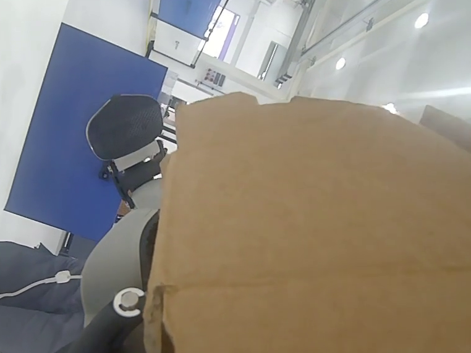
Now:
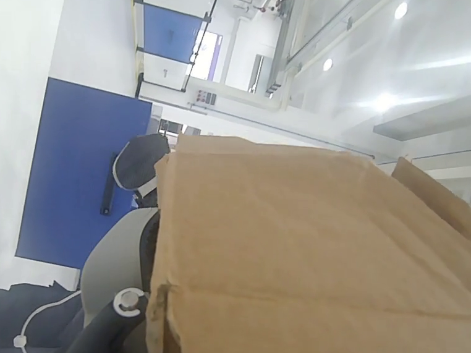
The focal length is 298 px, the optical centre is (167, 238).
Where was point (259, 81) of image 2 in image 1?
[270, 70]
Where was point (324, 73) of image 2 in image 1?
[336, 72]
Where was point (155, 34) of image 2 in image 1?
[172, 1]
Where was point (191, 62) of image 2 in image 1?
[205, 37]
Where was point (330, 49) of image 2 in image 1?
[345, 48]
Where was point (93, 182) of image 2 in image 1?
hidden
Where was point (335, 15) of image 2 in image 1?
[357, 13]
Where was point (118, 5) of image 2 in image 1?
out of view
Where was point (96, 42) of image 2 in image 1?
out of view
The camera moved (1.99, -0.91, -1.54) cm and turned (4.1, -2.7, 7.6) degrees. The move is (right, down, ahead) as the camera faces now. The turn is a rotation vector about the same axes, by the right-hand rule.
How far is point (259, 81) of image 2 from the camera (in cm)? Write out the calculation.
Same point in image 1: (270, 70)
Lens distortion: small
With the camera's turn undone = (270, 70) rotated by (-4.1, 2.7, -7.6) degrees = (260, 82)
Disparity in x = 260 − 259 = 1 px, too small to triangulate
Depth ≈ 635.2 cm
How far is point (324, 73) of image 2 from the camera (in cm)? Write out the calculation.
Same point in image 1: (336, 72)
Lens distortion: too large to triangulate
Depth ≈ 580.6 cm
